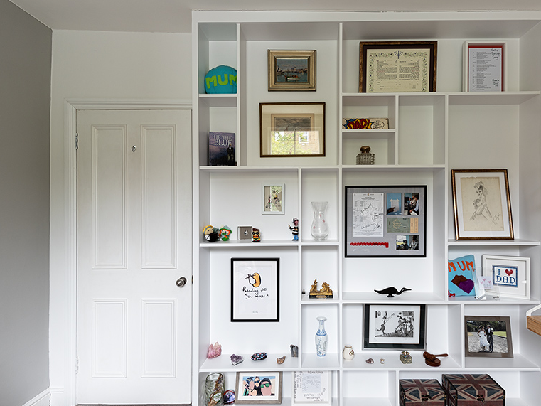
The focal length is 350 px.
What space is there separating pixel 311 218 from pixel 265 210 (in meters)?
0.32

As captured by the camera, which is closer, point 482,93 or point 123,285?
point 482,93

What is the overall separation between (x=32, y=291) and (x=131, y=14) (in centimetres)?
189

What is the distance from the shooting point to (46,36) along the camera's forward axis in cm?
251

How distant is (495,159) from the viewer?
2.33m

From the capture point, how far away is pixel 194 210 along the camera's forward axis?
2213mm

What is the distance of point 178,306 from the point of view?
2.50 m

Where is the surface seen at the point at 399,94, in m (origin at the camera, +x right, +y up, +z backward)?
(0.80, 0.67, -2.15)

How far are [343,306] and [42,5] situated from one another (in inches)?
106

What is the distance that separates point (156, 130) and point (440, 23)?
2.00 metres

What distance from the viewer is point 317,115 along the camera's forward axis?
240cm

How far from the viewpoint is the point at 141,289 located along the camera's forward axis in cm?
252

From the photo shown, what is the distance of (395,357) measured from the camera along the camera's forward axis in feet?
7.41

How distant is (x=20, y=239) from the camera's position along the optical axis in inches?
89.3

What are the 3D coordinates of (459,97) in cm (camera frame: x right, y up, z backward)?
(122, 68, -222)

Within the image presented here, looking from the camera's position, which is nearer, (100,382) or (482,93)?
(482,93)

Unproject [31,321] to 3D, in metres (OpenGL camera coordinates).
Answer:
(-1.56, -0.77, -2.35)

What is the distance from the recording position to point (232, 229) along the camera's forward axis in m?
2.44

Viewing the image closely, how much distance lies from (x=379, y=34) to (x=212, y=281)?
6.61ft

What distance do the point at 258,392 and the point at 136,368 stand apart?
2.91 ft
